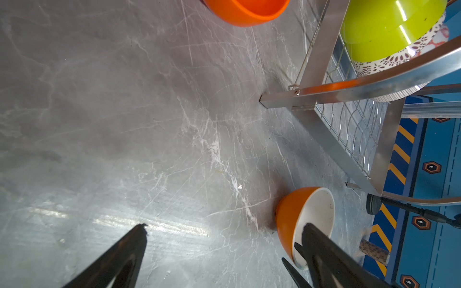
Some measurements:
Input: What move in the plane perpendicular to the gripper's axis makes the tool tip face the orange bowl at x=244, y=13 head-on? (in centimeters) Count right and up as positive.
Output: [1.5, 11.6]
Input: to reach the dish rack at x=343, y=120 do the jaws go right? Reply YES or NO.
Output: YES.
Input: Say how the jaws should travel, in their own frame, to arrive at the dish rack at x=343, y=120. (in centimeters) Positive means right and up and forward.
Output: [28.4, -4.5, 30.4]
